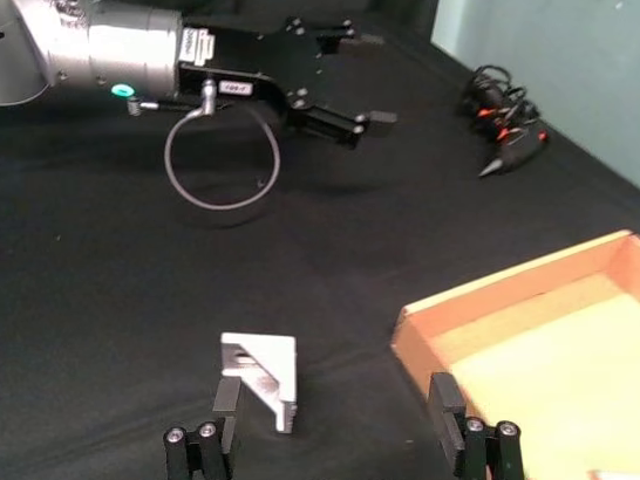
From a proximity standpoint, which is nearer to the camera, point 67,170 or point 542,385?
point 542,385

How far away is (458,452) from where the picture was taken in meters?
0.134

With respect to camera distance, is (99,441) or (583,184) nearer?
(99,441)

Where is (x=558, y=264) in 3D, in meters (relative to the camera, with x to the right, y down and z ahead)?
(0.165, 0.017, 0.325)

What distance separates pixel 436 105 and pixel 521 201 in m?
0.177

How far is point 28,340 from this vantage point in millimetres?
268

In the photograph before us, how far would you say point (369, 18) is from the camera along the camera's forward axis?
2.468 ft

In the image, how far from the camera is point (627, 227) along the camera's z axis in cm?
41.9

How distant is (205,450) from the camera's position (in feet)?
0.425

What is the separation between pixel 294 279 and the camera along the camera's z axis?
328mm

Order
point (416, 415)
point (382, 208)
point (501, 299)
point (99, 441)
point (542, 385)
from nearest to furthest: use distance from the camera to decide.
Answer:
1. point (99, 441)
2. point (416, 415)
3. point (542, 385)
4. point (501, 299)
5. point (382, 208)

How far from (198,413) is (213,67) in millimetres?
211

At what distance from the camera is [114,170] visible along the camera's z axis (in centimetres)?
38.8

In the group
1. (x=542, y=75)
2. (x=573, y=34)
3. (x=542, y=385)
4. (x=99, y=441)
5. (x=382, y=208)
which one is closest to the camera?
(x=99, y=441)

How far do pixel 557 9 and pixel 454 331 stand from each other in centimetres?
75.2

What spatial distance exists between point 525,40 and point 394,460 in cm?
87.9

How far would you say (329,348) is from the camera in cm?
29.0

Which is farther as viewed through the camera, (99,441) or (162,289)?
(162,289)

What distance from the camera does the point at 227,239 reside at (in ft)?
1.139

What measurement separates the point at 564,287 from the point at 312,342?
20.0cm

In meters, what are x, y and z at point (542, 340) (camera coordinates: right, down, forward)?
(0.148, 0.067, 0.314)

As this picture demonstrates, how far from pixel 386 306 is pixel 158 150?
0.251 m

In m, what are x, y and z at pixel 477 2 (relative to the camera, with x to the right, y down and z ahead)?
(0.330, -0.498, 0.968)
